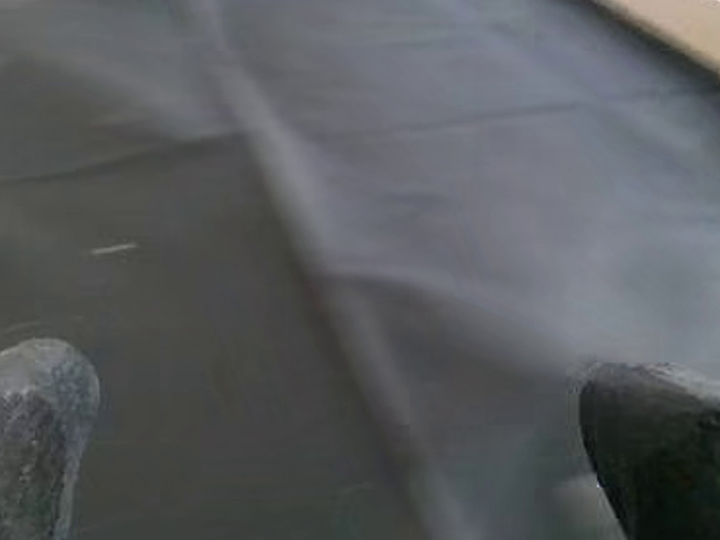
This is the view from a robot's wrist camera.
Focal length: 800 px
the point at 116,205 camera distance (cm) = 31.6
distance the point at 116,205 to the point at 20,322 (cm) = 7.4
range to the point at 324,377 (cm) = 24.1
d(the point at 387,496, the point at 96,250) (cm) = 15.0
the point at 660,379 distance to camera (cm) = 8.9
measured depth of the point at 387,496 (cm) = 20.7
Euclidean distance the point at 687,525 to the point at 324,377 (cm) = 16.7
